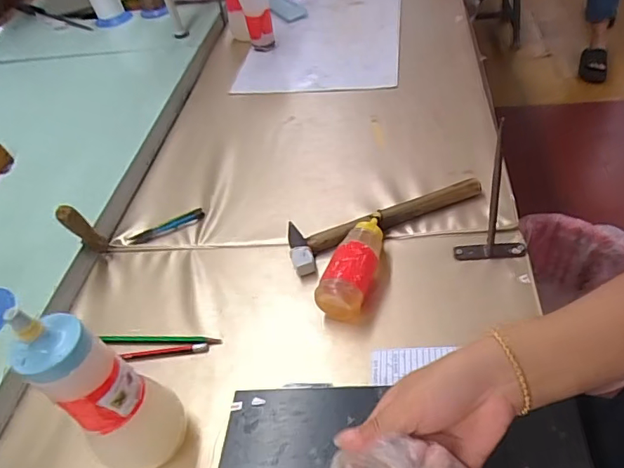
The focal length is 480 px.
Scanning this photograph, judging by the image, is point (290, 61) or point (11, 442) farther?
point (290, 61)

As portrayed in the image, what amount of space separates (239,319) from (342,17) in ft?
2.519

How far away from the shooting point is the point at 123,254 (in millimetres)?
649

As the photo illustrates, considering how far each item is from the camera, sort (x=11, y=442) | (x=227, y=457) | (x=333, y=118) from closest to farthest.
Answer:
(x=227, y=457) < (x=11, y=442) < (x=333, y=118)

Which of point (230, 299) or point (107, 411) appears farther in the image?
point (230, 299)

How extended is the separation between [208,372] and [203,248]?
0.180 m

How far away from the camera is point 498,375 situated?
319 millimetres

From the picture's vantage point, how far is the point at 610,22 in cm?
193.7

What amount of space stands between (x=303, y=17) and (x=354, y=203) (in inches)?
23.35

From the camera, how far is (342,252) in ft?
1.710

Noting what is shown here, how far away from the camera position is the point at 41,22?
1.119 m

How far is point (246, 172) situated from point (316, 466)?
17.21 inches

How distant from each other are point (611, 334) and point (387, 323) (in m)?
0.225

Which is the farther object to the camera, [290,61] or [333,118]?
[290,61]

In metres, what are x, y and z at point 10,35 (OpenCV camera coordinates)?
(-0.626, -0.421, 1.105)

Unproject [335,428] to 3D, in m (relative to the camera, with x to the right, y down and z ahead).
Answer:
(0.023, 0.168, 0.424)

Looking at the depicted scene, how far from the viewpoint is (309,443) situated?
417mm

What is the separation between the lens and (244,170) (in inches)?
28.65

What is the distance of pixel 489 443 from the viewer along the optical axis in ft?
1.044

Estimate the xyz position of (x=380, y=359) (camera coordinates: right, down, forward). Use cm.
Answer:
(7.0, 12.4, 47.6)

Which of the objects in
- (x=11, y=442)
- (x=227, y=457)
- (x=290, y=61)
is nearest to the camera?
(x=227, y=457)

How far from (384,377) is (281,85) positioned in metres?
0.584

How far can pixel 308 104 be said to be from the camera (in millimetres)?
817
